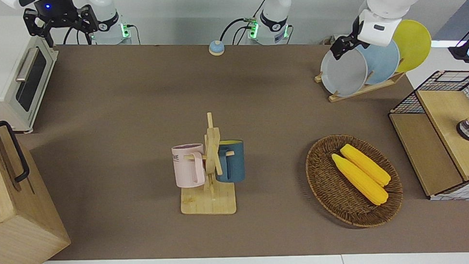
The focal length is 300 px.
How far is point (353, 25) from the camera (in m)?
0.748
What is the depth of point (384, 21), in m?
0.655
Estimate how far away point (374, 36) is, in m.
0.658
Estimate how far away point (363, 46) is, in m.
0.859
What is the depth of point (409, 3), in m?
0.596
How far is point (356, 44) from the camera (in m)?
0.778
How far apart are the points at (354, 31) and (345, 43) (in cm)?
3.5
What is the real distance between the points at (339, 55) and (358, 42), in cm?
6.5
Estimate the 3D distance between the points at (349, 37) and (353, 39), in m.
0.012
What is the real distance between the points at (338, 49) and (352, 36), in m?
0.044
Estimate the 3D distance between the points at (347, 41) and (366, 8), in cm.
11.2
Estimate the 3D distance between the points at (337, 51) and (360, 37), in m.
0.123
